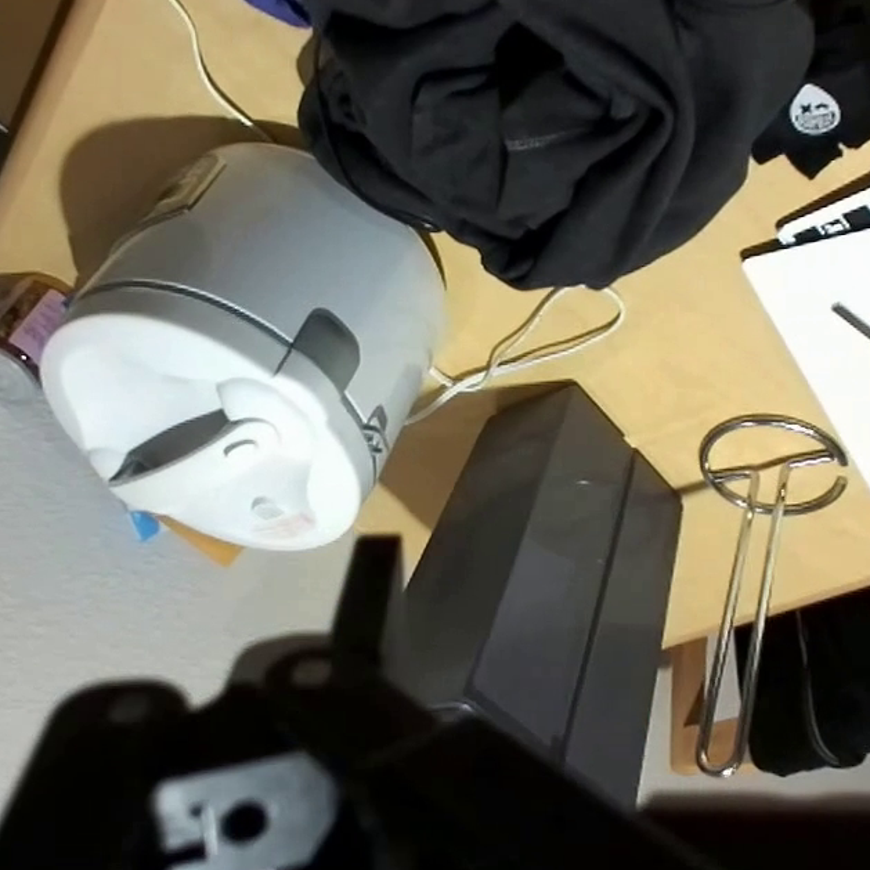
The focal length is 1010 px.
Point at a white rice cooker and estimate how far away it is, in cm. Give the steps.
Location: (249, 331)
Opposite edges: (101, 265), (399, 432)
Apparent span = √((399 − 101)² + (432 − 265)²) = 342 px
Physical span ≈ 24.5 cm
Depth = focal length × physical span ÷ apparent span = 1010 × 24.5 ÷ 342 = 72.4 cm
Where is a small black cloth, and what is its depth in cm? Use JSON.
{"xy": [865, 62], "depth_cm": 60.2}
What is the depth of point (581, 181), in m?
0.597
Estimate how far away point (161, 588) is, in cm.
109.6
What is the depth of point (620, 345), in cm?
88.6
